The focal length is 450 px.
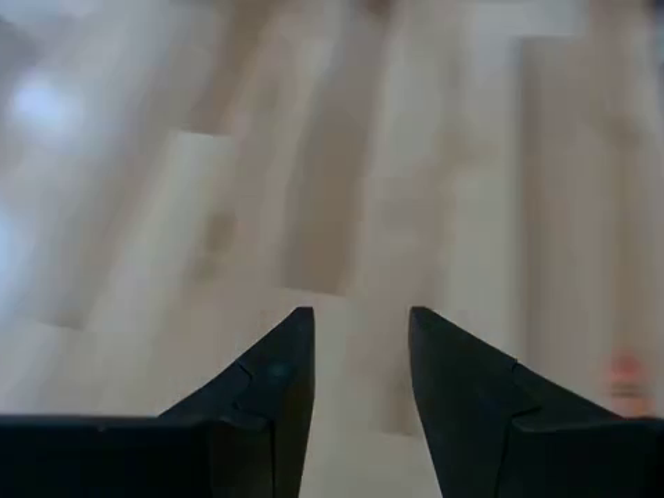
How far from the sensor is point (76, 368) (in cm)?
23.4

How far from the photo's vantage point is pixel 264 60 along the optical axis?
334mm

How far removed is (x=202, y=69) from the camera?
33.6cm

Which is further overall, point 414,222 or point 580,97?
point 580,97

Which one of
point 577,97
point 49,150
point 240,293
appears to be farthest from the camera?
point 49,150

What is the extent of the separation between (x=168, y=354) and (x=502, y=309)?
175 mm

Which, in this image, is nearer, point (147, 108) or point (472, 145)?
point (472, 145)

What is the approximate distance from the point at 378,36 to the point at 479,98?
3.71 inches

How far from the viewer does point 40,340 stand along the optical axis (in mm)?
244

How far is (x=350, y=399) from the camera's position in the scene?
214mm

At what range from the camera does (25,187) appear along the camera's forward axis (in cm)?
29.8

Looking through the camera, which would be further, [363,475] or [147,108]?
[147,108]

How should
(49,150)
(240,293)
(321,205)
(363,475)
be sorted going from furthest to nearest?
(49,150), (321,205), (240,293), (363,475)

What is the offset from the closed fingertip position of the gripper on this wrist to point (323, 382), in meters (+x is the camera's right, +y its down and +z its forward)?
(-0.013, 0.045, 0.110)

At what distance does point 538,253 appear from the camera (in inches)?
9.44

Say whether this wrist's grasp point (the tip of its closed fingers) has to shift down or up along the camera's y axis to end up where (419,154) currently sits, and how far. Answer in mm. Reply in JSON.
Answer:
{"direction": "up", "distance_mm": 79}

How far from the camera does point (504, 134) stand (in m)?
0.279

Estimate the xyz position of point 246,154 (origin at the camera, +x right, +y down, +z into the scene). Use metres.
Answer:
(-0.056, -0.062, 0.292)

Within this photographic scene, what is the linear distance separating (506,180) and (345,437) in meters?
0.170

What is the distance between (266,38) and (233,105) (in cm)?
7.2

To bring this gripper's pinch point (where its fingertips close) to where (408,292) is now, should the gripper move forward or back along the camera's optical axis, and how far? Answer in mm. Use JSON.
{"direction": "forward", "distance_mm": 127}

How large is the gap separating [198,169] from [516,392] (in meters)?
0.262

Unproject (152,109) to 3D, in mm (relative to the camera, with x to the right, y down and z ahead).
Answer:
(-129, -100, 321)

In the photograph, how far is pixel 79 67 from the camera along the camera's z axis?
1.155 feet

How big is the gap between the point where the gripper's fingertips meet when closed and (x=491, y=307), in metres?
0.140

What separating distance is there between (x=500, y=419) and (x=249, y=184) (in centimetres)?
24.0

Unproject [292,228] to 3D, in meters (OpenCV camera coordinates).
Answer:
(-0.023, -0.012, 0.262)
